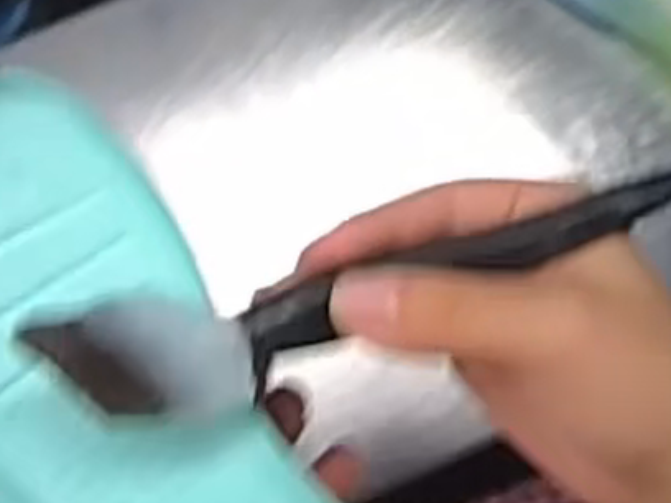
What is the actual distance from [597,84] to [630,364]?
0.279m

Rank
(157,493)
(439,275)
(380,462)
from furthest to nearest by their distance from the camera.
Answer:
(380,462) → (157,493) → (439,275)

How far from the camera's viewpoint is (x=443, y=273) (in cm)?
31.1

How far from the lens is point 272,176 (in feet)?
1.839

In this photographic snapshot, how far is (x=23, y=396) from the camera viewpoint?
1.133ft

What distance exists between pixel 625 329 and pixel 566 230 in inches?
1.13

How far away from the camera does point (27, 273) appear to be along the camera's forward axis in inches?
13.77

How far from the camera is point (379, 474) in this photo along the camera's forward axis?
53.6 centimetres

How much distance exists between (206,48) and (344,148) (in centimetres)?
7.4

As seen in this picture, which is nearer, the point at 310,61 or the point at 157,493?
the point at 157,493

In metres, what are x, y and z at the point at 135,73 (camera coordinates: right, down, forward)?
(-0.085, -0.076, 0.557)

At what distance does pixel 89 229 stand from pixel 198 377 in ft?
0.206

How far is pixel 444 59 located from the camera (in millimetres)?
572

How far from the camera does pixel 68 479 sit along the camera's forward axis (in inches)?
13.46

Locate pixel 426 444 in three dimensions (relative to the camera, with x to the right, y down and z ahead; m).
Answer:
(0.037, 0.078, 0.536)

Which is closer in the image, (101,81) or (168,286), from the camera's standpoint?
(168,286)

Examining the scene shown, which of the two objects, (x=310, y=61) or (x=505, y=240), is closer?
(x=505, y=240)

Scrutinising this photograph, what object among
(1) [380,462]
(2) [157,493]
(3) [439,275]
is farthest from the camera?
(1) [380,462]

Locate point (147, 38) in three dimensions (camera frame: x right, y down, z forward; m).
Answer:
(-0.081, -0.092, 0.562)

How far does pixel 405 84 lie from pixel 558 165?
0.244ft

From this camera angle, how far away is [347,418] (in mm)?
542

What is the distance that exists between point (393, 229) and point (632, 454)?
79 millimetres

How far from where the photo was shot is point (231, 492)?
350 millimetres
